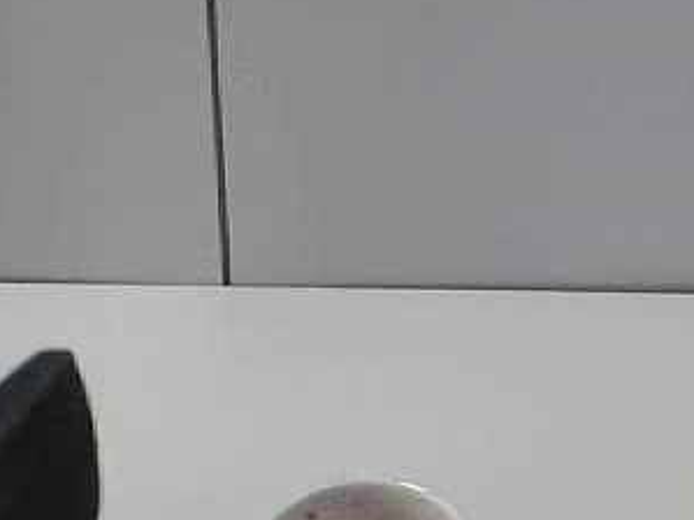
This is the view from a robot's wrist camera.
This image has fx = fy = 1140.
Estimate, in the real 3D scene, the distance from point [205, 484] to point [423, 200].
It comes to 20.0 centimeters.
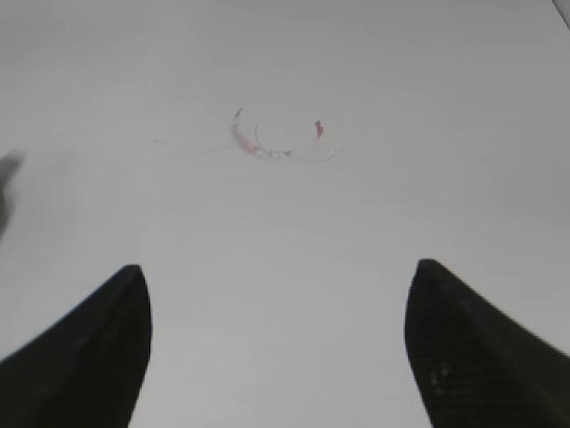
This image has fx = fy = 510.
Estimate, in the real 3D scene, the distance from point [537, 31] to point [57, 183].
It comes to 48.7 centimeters.
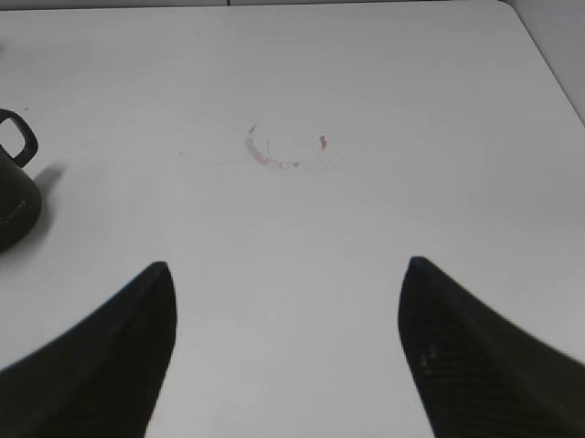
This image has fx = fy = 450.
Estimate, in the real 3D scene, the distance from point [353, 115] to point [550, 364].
It comes to 42.4 centimeters.
